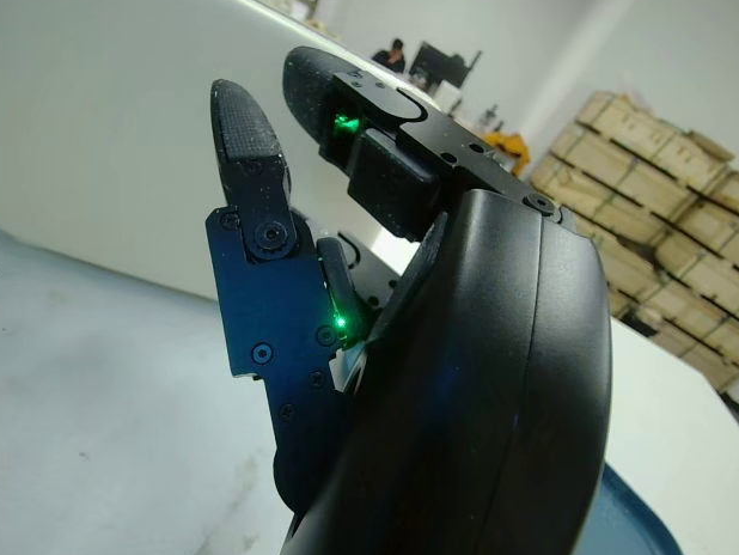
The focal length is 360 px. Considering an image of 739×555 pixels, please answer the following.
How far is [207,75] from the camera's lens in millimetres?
194

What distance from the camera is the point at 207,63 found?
7.52 inches

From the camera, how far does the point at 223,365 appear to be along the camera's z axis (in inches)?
9.99

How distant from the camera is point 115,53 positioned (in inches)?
7.28

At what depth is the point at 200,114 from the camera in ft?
0.67

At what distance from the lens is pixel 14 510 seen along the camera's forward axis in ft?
0.50

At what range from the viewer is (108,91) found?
0.20 metres
